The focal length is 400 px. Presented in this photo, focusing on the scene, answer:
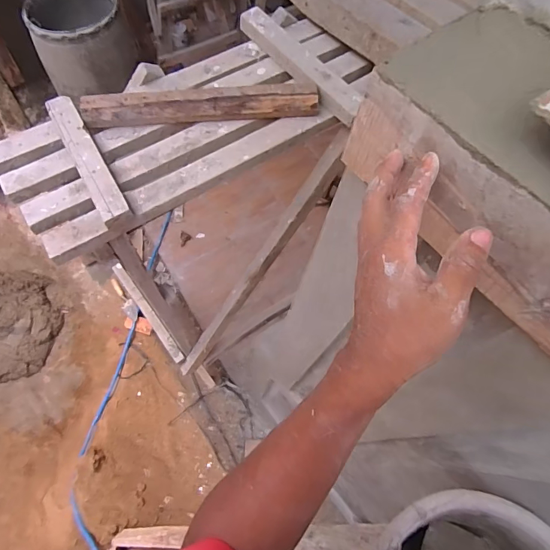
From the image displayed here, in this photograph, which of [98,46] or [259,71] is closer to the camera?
[259,71]

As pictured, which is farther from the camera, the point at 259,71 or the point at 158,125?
the point at 259,71

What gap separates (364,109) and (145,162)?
57.8 cm

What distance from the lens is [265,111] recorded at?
830 mm

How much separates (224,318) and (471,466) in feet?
2.605

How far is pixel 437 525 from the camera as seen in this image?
588mm

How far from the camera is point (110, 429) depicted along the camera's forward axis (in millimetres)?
1735

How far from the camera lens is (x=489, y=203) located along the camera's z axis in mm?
282

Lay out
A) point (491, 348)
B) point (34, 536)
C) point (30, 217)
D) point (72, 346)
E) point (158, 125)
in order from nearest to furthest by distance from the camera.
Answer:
point (491, 348) → point (30, 217) → point (158, 125) → point (34, 536) → point (72, 346)

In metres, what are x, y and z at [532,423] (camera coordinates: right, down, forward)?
(0.251, 0.146, 0.417)

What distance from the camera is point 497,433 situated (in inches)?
18.74

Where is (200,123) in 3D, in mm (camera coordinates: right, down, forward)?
(-160, -321, 829)

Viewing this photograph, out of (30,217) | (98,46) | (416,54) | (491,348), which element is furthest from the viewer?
(98,46)

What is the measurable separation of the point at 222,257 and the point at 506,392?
6.090ft

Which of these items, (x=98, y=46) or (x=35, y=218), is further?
(x=98, y=46)

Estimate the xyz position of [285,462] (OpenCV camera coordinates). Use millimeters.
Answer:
(6, 138, 296)

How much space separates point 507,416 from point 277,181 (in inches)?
76.82

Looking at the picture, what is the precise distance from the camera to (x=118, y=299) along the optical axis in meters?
2.090

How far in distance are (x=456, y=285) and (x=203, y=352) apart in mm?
1151

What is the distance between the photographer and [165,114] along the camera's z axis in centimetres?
80.3

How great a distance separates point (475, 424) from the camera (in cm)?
49.4

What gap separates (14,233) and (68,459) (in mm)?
1244

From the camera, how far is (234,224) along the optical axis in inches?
89.36
